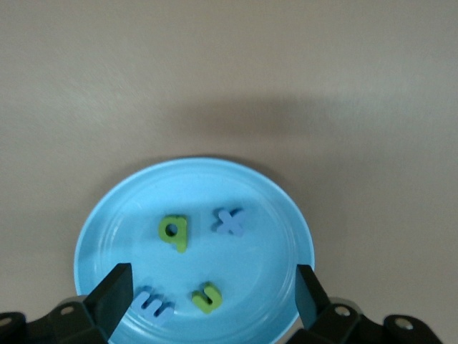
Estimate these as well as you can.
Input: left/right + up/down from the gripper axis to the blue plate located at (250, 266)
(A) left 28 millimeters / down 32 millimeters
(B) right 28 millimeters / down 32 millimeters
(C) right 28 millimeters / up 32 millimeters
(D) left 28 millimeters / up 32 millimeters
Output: (B) right 28 millimeters / down 32 millimeters
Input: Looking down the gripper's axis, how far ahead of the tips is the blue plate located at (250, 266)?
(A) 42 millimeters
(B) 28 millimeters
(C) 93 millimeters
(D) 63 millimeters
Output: (C) 93 millimeters
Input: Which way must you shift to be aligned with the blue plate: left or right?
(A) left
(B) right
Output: (B) right
